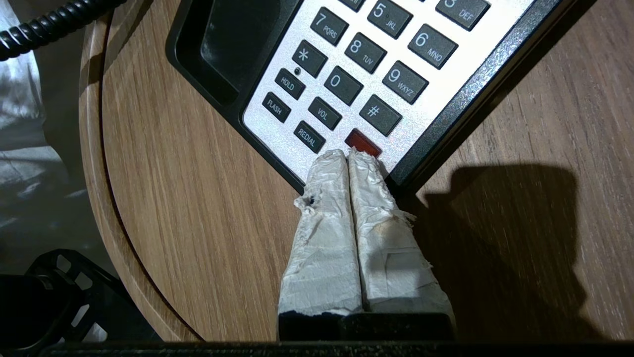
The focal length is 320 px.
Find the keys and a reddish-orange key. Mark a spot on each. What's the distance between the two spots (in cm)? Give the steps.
Keys: at (342, 84), depth ≈ 13.8 cm
Reddish-orange key: at (362, 141), depth ≈ 13.6 cm
Gap across the image ≈ 2.6 cm
Depth gap = 13.8 − 13.6 = 0.2 cm
Total distance = √(gap across the image² + depth gap²) = √(2.6² + 0.2²) = 2.6 cm
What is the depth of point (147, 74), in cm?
23.5
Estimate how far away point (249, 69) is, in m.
0.172
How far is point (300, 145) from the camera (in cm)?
15.1
